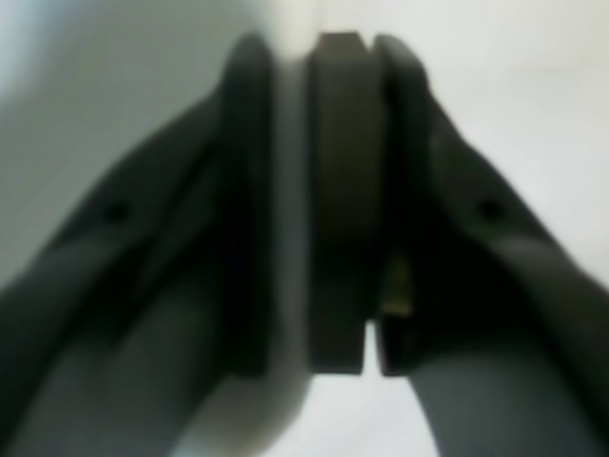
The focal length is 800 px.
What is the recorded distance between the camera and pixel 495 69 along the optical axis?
0.139 metres

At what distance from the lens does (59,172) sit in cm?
14.0

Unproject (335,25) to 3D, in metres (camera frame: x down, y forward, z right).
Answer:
(-0.035, 0.135, 0.005)

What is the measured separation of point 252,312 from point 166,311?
0.049 ft

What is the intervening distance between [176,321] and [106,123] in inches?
2.33

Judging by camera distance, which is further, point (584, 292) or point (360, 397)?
point (360, 397)

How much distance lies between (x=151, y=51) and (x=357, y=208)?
0.193 ft

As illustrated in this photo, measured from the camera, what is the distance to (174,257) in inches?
3.33

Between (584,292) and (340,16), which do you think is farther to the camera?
(340,16)

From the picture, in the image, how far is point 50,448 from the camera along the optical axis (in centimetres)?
6.8

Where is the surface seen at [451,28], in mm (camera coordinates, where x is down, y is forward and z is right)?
(-35, 136, 26)

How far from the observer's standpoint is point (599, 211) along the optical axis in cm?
14.8

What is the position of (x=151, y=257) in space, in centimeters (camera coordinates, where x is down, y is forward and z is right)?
(0.3, 8.3, -1.6)

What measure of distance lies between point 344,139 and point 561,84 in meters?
0.064

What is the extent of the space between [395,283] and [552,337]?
0.102 ft

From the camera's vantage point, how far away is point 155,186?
3.55 inches

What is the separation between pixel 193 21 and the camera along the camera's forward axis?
0.438 ft

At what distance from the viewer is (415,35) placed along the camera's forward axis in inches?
5.36

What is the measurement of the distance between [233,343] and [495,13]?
7.5 cm

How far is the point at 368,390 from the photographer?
15.5 centimetres
